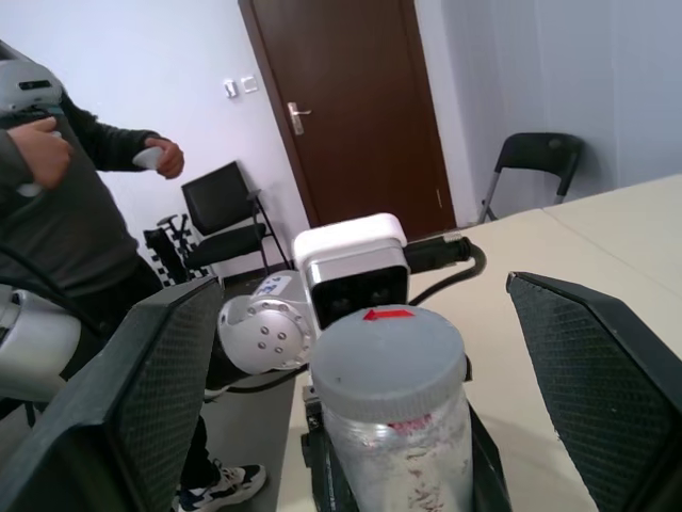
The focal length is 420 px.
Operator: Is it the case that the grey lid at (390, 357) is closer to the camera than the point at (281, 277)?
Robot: Yes.
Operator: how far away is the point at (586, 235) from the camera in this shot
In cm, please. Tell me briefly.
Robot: Along the camera's viewing axis, the point at (586, 235) is 58.6 cm out.
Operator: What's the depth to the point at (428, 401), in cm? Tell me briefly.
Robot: The point at (428, 401) has a depth from the camera of 11.9 cm.
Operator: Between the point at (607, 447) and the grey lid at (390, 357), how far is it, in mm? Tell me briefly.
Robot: The distance separating the grey lid at (390, 357) and the point at (607, 447) is roughly 70 mm.
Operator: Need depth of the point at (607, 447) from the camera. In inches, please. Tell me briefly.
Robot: Relative to the camera, the point at (607, 447) sits at a depth of 2.7 in.
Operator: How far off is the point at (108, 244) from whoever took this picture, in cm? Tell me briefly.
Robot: The distance from the camera to the point at (108, 244) is 89.6 cm.
